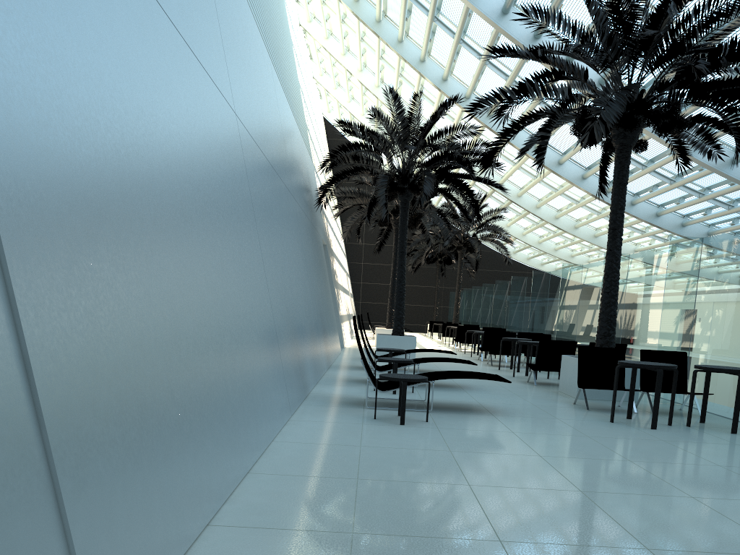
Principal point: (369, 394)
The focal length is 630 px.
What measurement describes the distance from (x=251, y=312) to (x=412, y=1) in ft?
53.6

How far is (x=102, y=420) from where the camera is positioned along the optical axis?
2.42 metres

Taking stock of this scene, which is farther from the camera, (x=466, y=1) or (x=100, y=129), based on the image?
(x=466, y=1)

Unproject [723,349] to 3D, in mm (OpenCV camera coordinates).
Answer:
(5107, -656, 9115)

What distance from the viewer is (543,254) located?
36.0 m

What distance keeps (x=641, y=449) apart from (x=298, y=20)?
26.6m

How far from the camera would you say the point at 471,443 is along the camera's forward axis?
6149 millimetres

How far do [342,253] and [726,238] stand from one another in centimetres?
2516

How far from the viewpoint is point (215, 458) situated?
3846mm

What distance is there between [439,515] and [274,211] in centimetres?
586

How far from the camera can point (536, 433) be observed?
6854mm

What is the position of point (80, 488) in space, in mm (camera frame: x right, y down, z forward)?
(-997, 322, 2170)

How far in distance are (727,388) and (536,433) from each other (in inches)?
154

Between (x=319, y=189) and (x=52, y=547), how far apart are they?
620 inches

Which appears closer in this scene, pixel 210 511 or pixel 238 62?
pixel 210 511

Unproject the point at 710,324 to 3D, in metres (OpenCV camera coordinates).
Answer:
(5.13, -1.05, 9.49)

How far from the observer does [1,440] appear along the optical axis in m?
1.81

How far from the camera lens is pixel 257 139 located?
26.3 ft

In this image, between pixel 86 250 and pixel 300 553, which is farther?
pixel 300 553

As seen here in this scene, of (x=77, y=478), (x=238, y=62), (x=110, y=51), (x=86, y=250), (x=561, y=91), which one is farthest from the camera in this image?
(x=561, y=91)

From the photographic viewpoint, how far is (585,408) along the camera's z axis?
9.10 meters

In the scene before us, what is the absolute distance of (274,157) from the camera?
31.5ft

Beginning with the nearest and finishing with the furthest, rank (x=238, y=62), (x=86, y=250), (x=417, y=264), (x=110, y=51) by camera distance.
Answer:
(x=86, y=250), (x=110, y=51), (x=238, y=62), (x=417, y=264)
